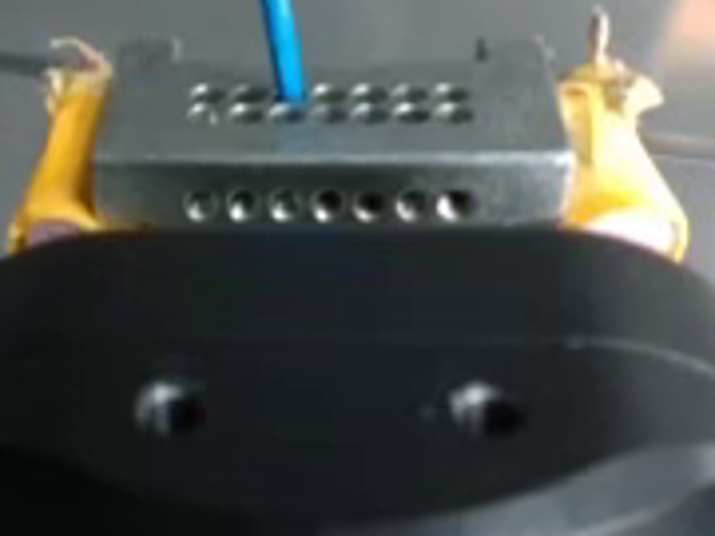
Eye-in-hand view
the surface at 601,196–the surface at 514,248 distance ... 1.6 inches.
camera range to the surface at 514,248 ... 3.5 inches.
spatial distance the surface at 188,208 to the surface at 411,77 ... 1.1 inches.
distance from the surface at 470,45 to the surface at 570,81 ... 3.4 inches.
